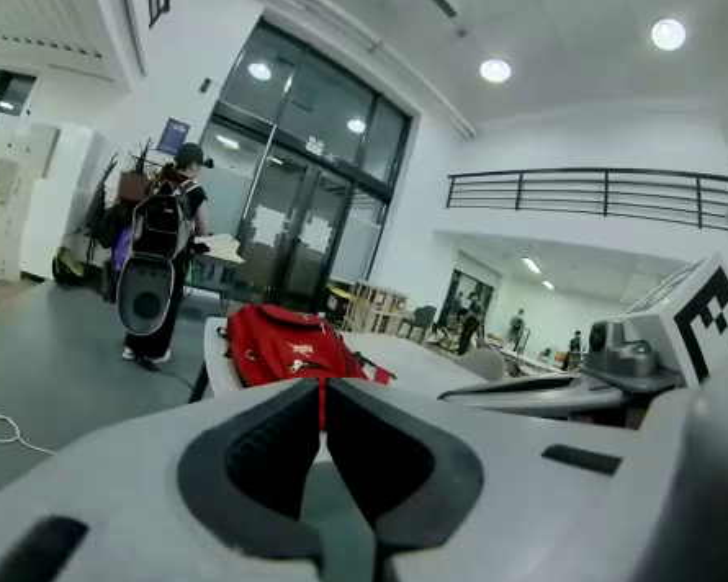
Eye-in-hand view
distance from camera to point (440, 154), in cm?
477.2 centimetres
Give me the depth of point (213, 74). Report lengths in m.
2.017 metres
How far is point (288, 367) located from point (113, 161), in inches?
118.5 inches
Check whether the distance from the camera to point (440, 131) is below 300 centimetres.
no
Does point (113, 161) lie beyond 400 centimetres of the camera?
no
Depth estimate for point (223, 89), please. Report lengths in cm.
235.9 centimetres
